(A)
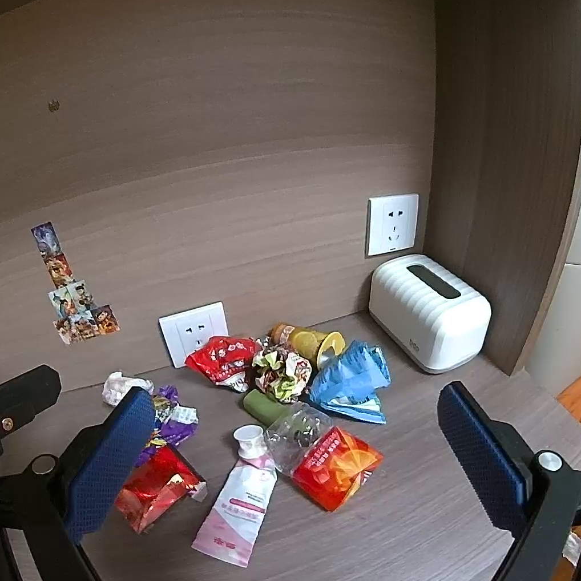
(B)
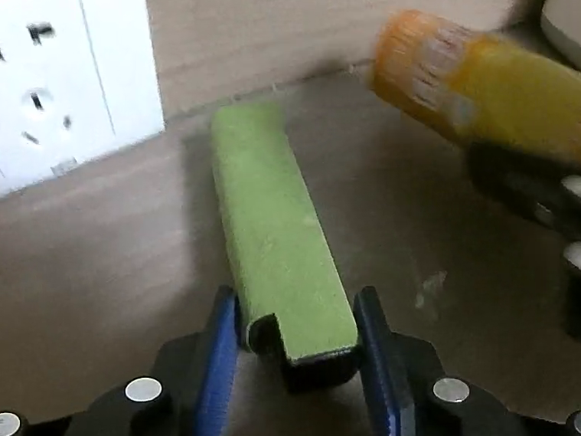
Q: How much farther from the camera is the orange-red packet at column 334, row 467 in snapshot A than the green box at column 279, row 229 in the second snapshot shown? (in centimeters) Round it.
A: 16 cm
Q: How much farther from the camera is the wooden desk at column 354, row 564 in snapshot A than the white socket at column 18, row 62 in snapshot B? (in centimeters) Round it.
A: 12 cm
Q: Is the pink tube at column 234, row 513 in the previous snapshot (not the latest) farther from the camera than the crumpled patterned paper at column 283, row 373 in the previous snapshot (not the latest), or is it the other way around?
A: The crumpled patterned paper
